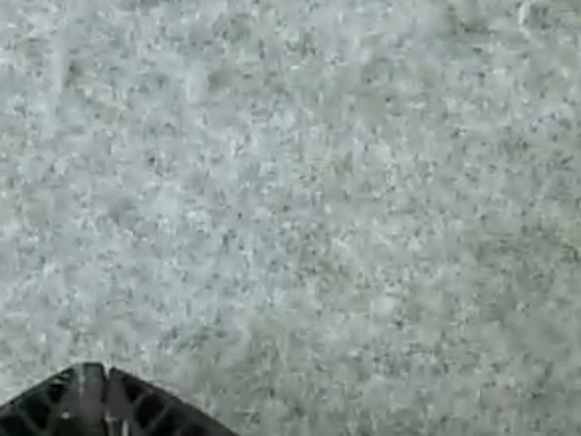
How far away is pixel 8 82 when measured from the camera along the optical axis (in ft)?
0.532

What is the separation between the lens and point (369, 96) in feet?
0.562

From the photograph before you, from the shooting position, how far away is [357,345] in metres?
0.156

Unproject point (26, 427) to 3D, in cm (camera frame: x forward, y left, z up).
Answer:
(11.2, 3.4, -2.7)

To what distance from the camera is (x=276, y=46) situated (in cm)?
17.2

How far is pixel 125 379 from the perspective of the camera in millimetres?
123

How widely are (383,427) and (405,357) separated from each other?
0.48 inches

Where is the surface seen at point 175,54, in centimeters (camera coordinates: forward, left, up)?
(16.9, 2.1, 3.1)

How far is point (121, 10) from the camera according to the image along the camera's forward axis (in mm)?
170

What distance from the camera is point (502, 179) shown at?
16.9 cm

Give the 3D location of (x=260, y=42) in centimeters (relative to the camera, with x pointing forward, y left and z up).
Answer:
(17.2, 0.6, 3.3)

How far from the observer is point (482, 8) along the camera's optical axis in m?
0.180

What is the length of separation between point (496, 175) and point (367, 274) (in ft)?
0.099

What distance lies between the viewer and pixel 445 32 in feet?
0.583

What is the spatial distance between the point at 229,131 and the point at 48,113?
0.109ft

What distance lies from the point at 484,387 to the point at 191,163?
63mm

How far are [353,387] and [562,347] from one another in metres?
0.036
